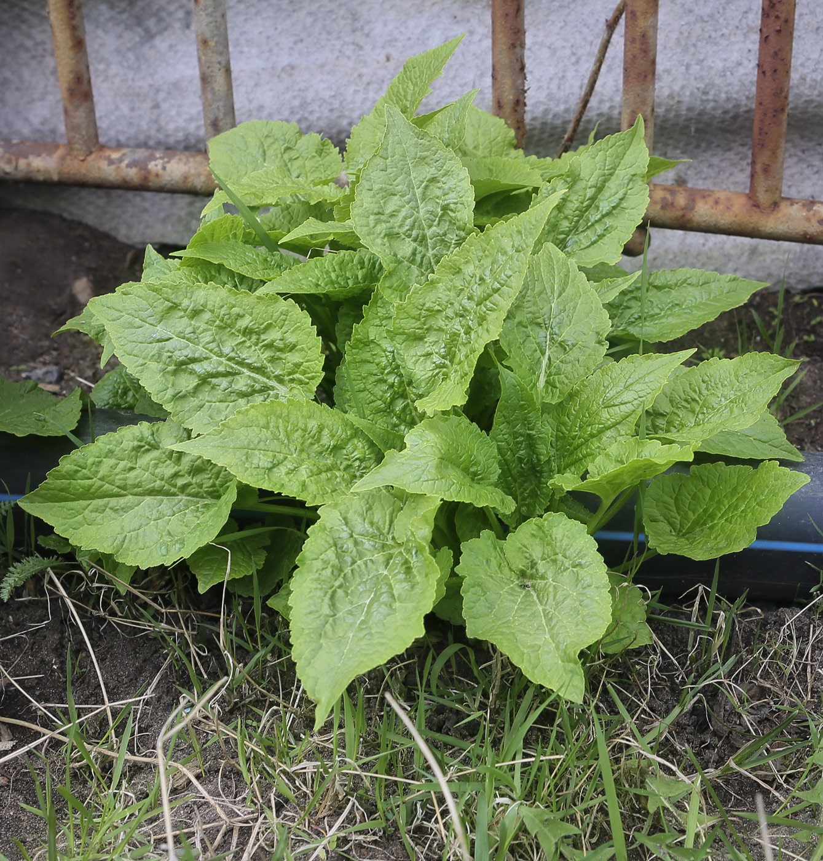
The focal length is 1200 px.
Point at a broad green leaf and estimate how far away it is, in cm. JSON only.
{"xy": [211, 348], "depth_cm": 75.5}
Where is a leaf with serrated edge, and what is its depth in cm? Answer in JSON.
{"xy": [358, 592], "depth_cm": 67.5}
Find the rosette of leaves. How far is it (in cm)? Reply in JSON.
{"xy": [425, 395], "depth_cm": 74.8}
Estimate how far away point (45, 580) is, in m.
0.84
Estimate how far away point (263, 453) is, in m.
0.71
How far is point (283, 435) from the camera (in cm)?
71.7
